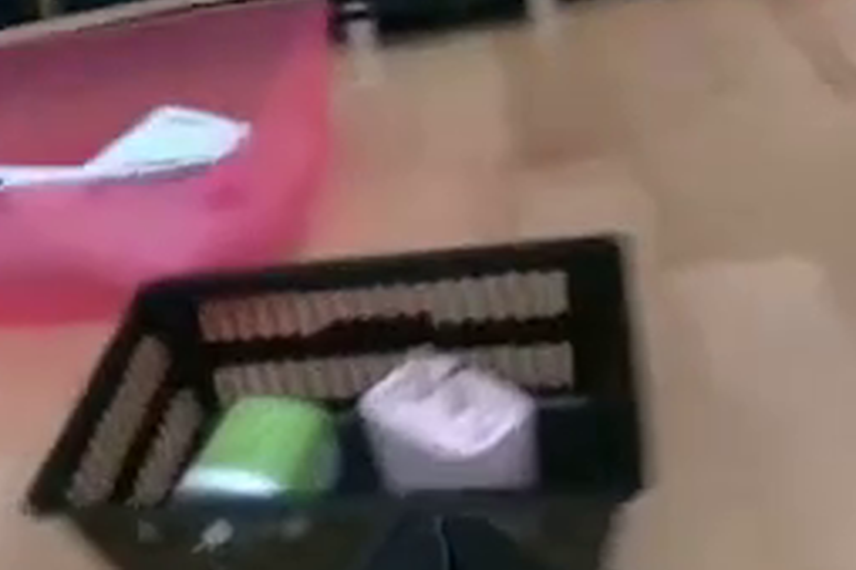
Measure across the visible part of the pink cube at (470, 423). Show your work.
Actual span ≈ 4.7 cm
Opposite edges: (362, 423), (537, 423)
Span in the image = 537 − 362 = 175 px
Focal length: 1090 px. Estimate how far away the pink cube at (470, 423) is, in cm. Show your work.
Distance from the camera = focal length × actual span / span in the image = 1090 × 4.7 / 175 = 29.3 cm
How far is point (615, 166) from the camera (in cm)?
47.0
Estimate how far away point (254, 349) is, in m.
0.364
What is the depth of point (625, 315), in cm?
28.6
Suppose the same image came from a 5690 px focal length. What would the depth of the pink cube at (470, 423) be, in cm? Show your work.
Distance from the camera = focal length × actual span / span in the image = 5690 × 4.7 / 175 = 152.8 cm
